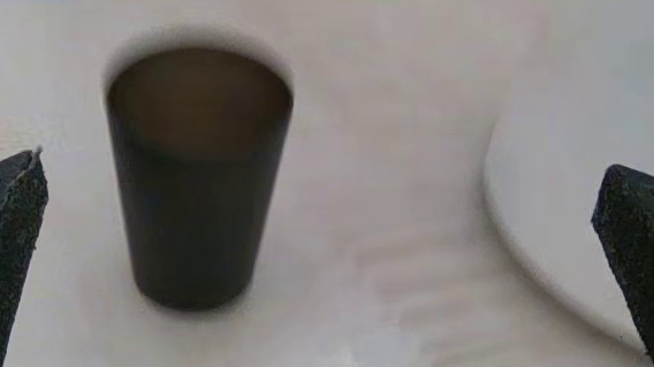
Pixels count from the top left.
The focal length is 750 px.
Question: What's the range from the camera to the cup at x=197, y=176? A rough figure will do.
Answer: ~0.28 meters

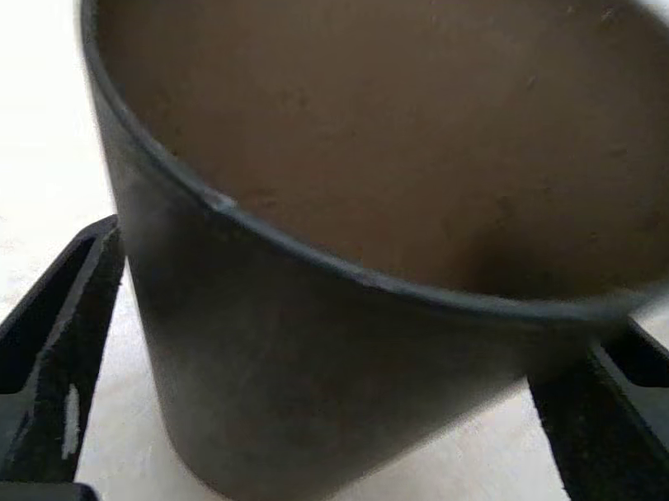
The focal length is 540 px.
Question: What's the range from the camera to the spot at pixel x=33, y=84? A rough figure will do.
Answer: ~0.20 meters

